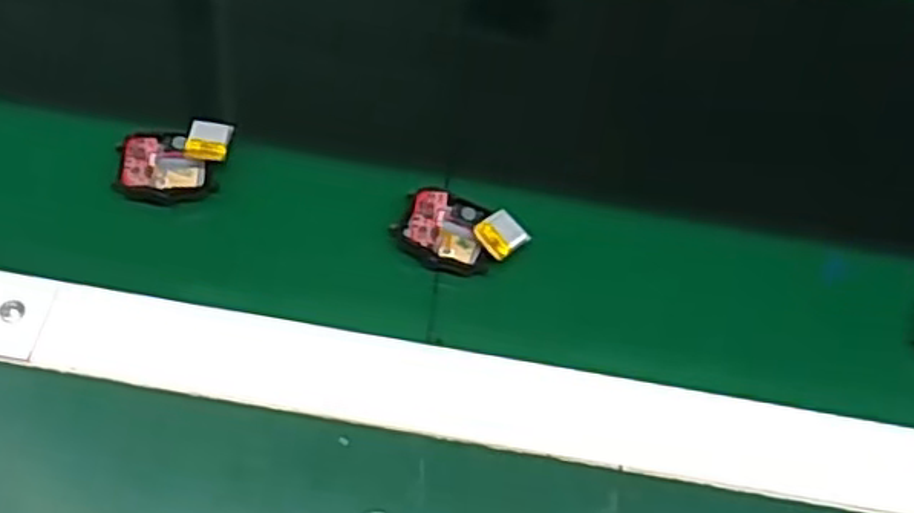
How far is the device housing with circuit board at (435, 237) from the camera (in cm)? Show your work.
Edge pixels: (412, 194), (486, 271)
Physical size ≈ 5.0 cm
Size in pixels = sqrt((486 - 412)^2 + (271 - 194)^2) = 107 px
Focal length ≈ 880 px
Distance from the camera = focal length * physical size / size in pixels = 880 * 5.0 / 107 = 41.1 cm
